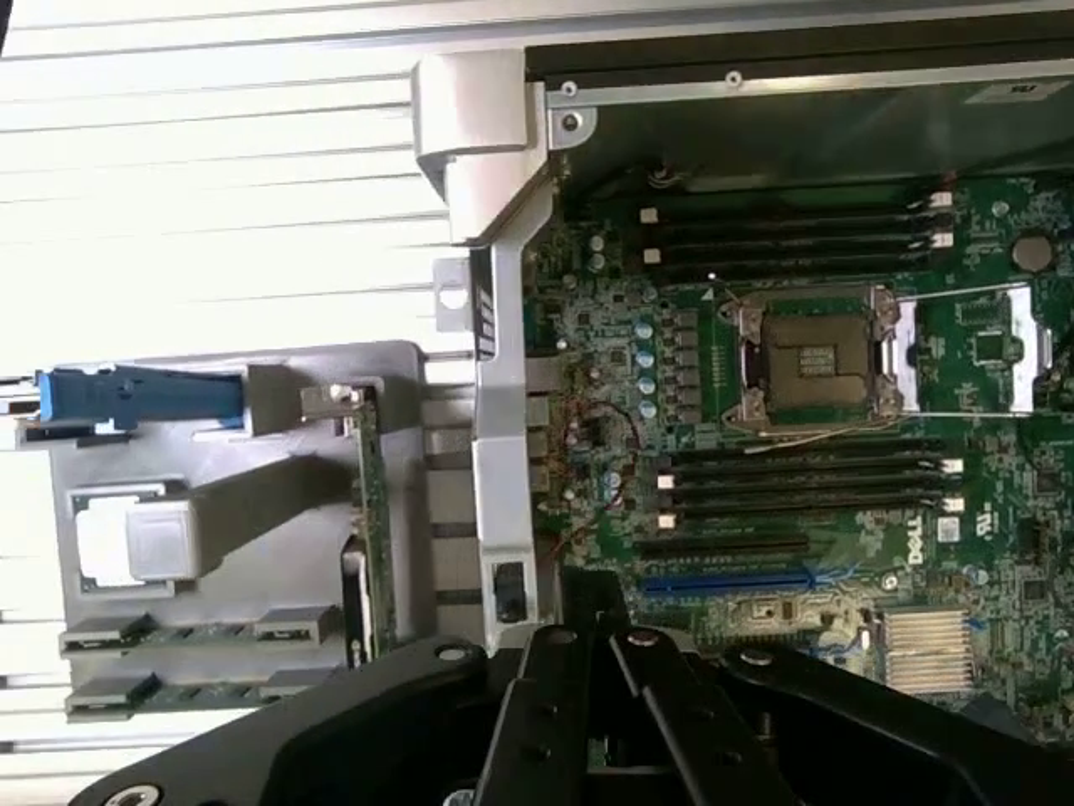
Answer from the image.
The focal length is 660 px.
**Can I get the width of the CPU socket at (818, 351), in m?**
0.079 m.

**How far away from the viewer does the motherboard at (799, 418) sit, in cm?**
34.8 cm.

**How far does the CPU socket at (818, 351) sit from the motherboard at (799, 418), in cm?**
3.7 cm.

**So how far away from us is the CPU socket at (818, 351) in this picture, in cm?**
34.6 cm.

